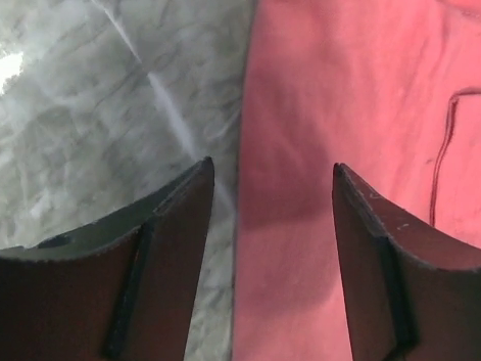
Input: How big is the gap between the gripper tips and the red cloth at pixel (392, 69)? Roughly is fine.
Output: 7 cm
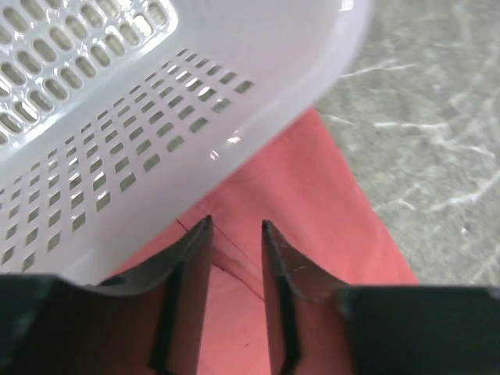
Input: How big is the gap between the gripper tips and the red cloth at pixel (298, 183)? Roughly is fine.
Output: 10 cm
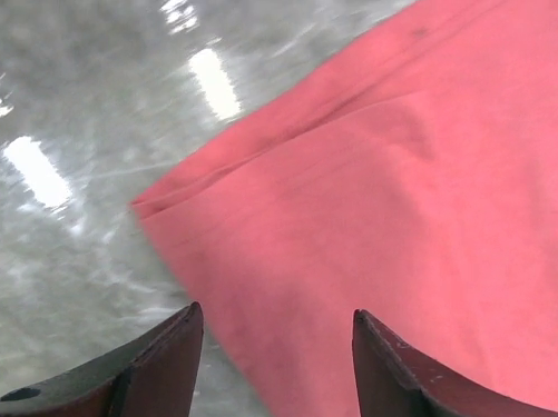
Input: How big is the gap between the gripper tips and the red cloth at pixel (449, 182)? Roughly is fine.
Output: 13 cm
